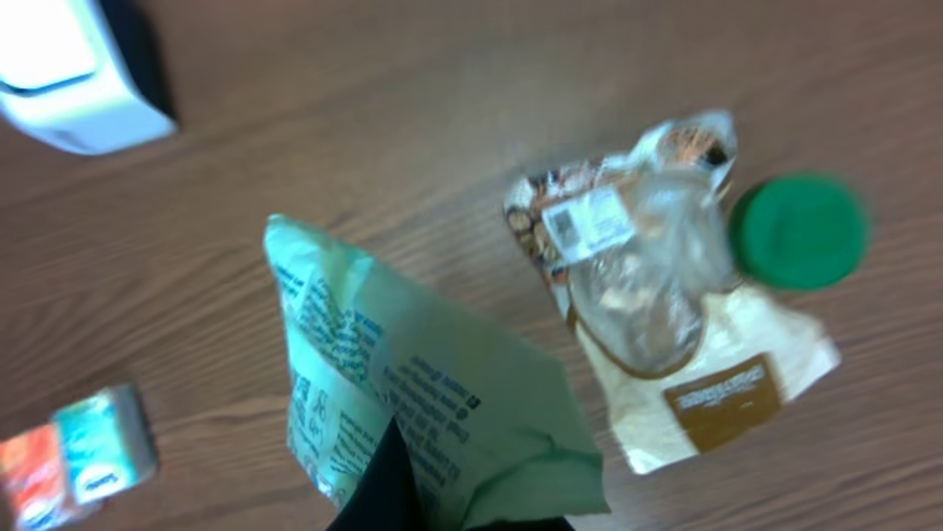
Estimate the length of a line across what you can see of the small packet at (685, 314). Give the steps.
Real span ≈ 20.4 cm
Opposite edges: (612, 155), (740, 434)
Apparent span = sqrt((740 - 612)^2 + (434 - 155)^2) = 307 px
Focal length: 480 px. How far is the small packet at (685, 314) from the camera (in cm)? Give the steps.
Distance = focal length * real span / apparent span = 480 * 20.4 / 307 = 31.9 cm
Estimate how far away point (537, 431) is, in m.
0.070
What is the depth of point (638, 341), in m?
0.319
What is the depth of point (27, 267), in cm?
39.2
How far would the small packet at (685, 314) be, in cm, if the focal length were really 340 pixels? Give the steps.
Distance = focal length * real span / apparent span = 340 * 20.4 / 307 = 22.6 cm
